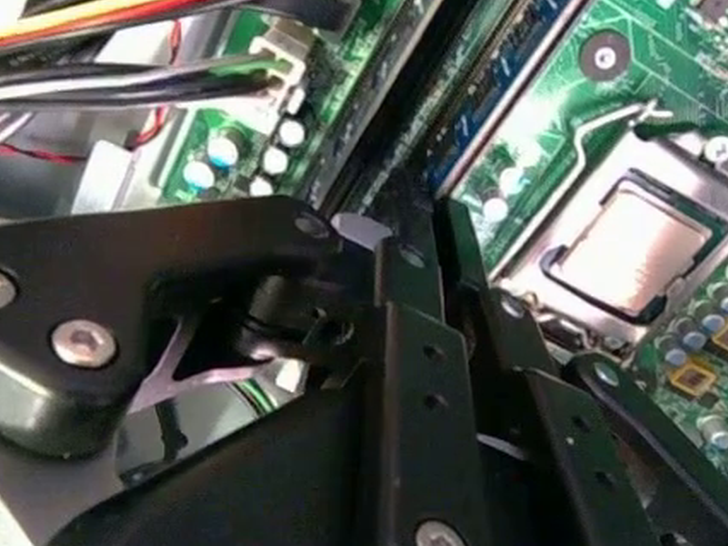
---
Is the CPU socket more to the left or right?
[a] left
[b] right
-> b
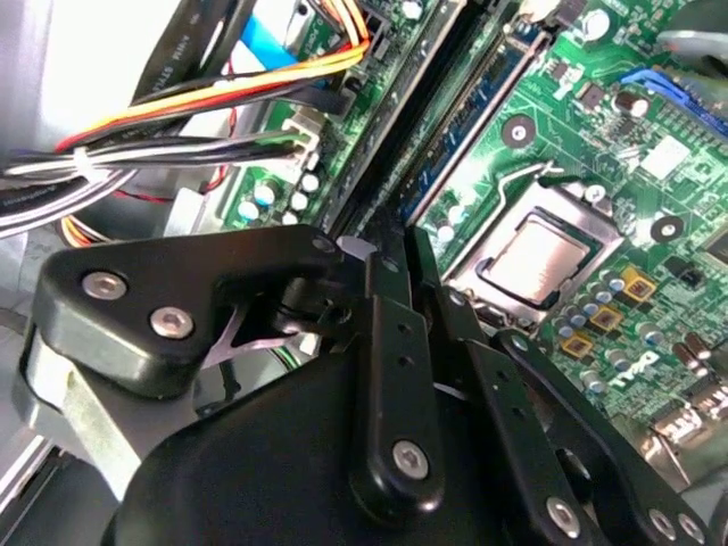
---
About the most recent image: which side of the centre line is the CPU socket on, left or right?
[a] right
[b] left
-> a
